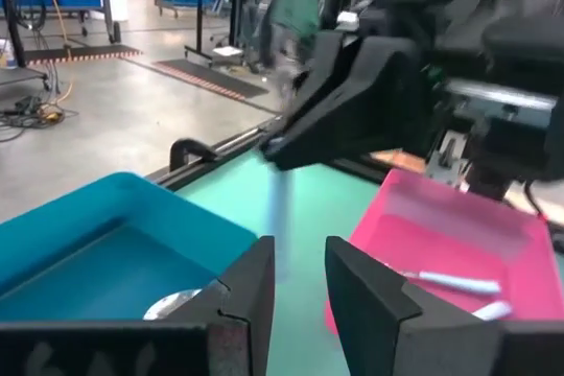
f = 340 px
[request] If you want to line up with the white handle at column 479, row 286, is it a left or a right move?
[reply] Right
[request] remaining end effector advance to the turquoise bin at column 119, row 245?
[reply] 9in
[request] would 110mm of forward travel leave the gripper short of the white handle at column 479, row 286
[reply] Yes
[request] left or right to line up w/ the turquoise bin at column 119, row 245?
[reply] Left
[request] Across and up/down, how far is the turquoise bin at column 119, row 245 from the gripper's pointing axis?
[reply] Left by 7in, then down by 5in
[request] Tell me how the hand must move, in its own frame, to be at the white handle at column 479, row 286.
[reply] Right by 9in, then down by 7in, then forward by 8in
